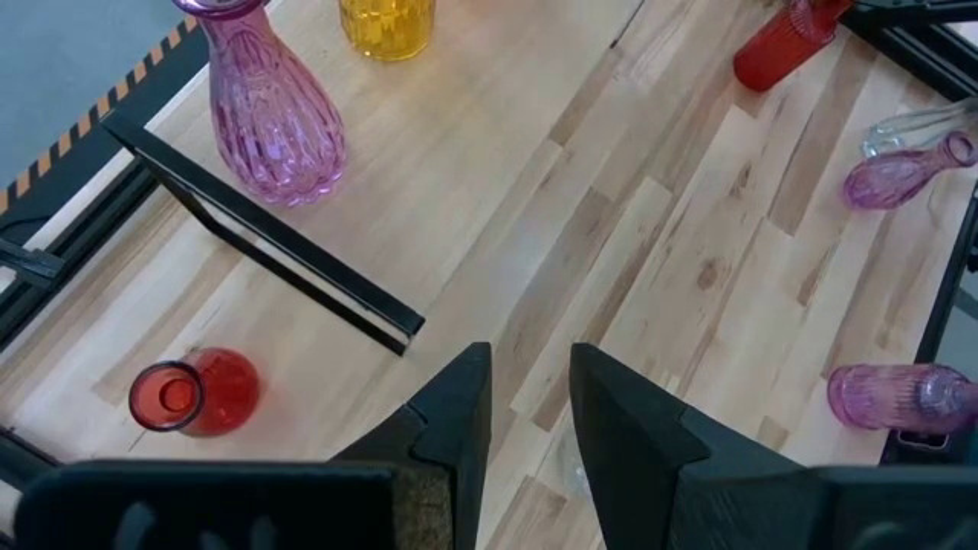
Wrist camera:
need to line up on the red vase at 191,394, how much each way
Tell me briefly.
I'd say 20.3 centimeters left and 12.2 centimeters down.

In the wrist-mounted camera's picture, how far above or below the tool's aim does the ribbed pink vase at 272,112 appear? Tell me briefly.
That's 5.0 centimeters up, gripper frame.

In a straight line, how far is the yellow vase at 388,25 from the fingertips? Tell me briefly.
Looks like 27.1 centimeters.

Compute the depth of the ribbed pink vase at 272,112 in camera coordinates. Tell me briefly.
Roughly 23.5 centimeters.

Is the ribbed pink vase at 272,112 found on the right side of the jaws from the camera's view? Return a boolean.
false

